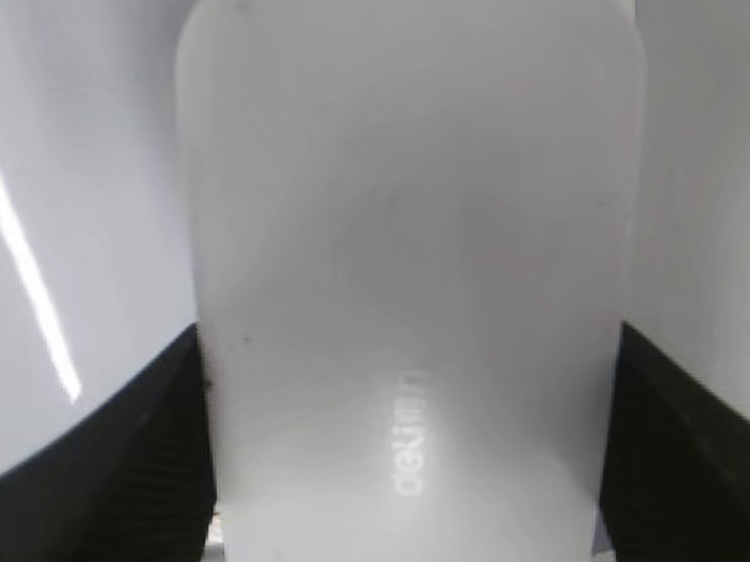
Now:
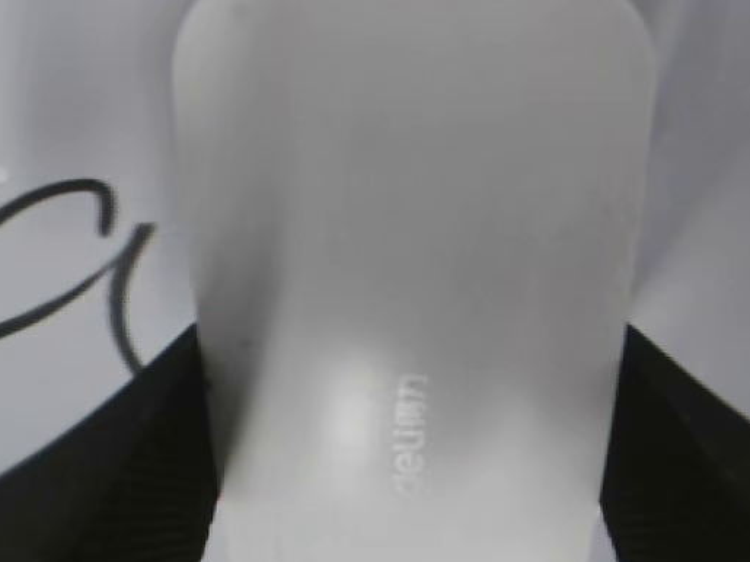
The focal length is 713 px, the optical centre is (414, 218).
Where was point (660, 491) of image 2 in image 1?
on the gripper
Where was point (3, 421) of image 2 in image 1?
out of view
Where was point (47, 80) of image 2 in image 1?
out of view
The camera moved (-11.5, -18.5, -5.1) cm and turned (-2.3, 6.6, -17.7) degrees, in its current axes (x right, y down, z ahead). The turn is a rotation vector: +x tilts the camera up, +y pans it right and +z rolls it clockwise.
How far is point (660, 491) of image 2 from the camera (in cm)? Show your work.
Same point in image 1: it moves with the camera, so can't triangulate
Estimated depth: about 8.6 cm
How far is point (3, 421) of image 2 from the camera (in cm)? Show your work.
Same point in image 1: out of view, so can't triangulate
Estimated depth: about 15.9 cm
